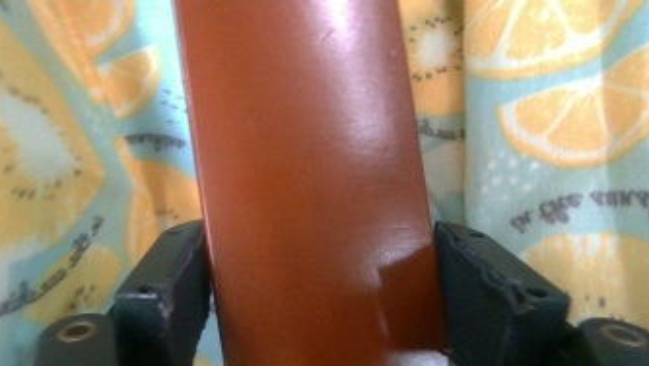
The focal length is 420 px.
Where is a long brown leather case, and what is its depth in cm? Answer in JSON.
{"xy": [304, 135], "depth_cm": 8.9}
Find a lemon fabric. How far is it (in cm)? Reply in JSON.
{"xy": [570, 82], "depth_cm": 8.9}
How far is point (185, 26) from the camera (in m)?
0.09
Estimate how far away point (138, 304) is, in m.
0.07
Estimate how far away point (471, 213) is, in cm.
9.3
